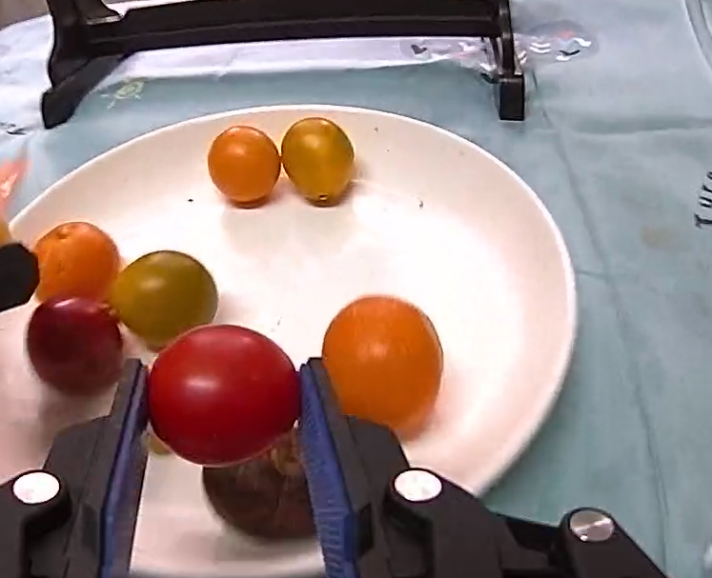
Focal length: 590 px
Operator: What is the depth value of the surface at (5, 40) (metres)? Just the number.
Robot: 0.55
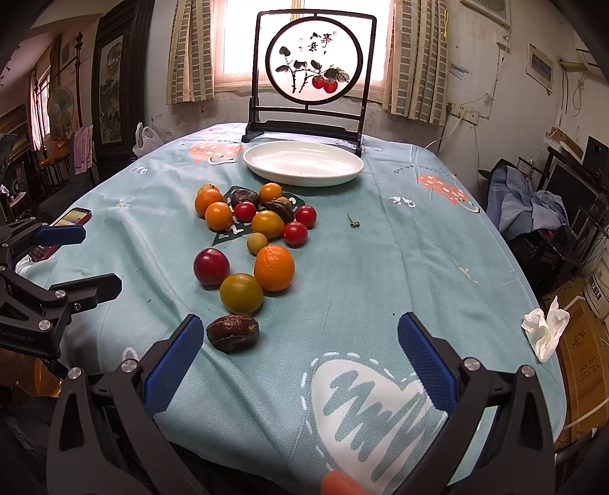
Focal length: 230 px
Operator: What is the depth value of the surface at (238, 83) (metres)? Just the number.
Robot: 1.11
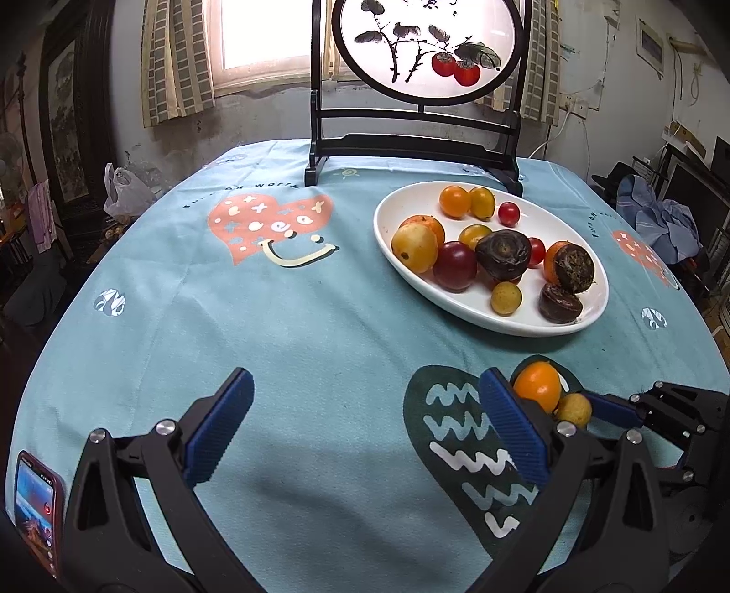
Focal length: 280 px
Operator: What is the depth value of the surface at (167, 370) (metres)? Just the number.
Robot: 0.16
